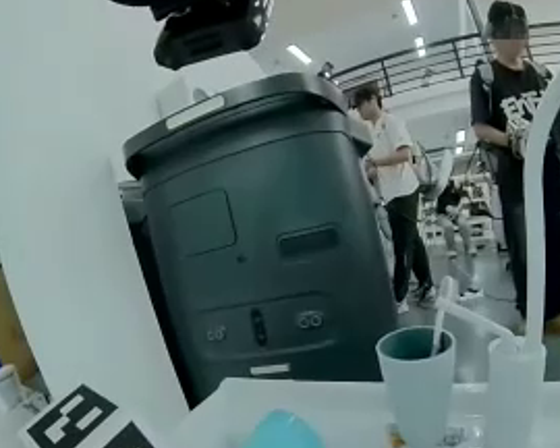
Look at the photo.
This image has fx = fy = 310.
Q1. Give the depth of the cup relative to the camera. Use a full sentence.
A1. The range from the camera to the cup is 256 mm.

